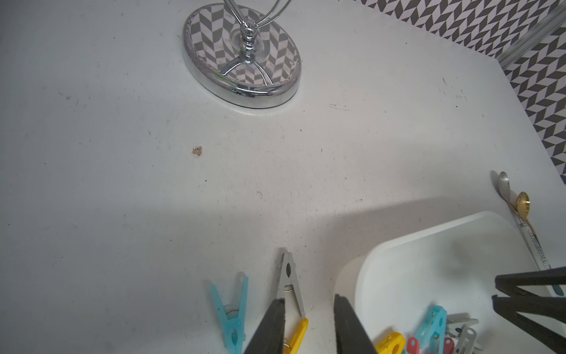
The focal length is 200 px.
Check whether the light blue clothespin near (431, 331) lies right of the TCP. yep
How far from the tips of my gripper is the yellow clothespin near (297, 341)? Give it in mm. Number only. 109
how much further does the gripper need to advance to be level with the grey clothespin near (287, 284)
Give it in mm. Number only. 68
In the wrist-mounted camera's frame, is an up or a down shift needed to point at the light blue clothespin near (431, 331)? down
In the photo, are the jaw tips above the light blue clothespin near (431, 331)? yep
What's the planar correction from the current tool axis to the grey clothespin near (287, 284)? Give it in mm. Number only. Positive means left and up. [7, -77]
